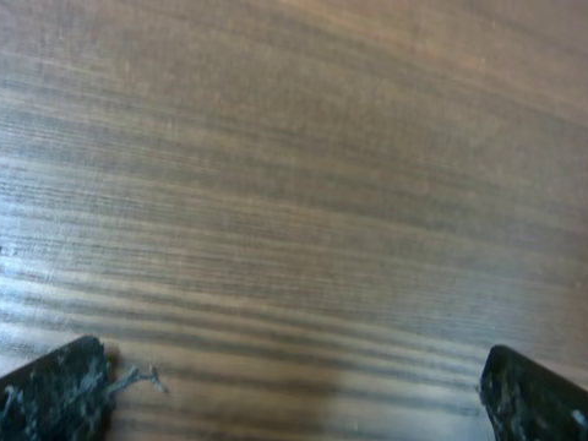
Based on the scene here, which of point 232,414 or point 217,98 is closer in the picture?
point 232,414

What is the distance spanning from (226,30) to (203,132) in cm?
4.7

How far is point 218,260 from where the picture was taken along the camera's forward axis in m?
0.119

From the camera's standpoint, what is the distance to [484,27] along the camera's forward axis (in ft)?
0.678

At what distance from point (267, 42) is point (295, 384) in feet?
0.409

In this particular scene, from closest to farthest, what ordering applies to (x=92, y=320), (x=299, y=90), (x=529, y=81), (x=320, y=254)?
(x=92, y=320) → (x=320, y=254) → (x=299, y=90) → (x=529, y=81)

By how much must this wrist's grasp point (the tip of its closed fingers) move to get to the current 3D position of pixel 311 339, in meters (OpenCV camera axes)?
(0.005, 0.002, 0.024)

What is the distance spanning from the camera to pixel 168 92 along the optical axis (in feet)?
0.440

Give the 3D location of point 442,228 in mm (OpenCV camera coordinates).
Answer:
(57, 3, 150)

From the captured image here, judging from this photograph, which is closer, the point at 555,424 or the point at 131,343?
the point at 555,424

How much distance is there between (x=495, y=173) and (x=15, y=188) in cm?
17.5

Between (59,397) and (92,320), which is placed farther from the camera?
(92,320)

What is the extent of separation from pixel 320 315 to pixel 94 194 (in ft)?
0.248

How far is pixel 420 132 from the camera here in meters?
0.164

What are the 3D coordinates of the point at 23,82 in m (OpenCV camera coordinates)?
(-0.081, -0.042, 0.120)

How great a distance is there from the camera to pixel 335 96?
0.157m

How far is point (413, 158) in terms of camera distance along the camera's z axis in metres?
0.158

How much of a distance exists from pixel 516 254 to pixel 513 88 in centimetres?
9.1

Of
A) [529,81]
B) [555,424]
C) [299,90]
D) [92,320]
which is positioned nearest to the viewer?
[555,424]

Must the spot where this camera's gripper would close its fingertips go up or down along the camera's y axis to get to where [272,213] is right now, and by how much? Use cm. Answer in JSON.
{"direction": "up", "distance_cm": 3.6}

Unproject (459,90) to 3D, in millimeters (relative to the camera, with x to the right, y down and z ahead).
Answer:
(77, -60, 182)

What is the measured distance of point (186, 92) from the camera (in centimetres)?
13.6

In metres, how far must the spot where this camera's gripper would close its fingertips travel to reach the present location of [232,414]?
0.027

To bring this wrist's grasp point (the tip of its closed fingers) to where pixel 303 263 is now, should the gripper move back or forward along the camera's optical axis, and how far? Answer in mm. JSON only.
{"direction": "forward", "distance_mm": 32}

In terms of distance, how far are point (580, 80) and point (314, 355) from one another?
0.220 meters

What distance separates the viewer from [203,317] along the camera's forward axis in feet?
0.368

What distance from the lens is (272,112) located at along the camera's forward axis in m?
0.145
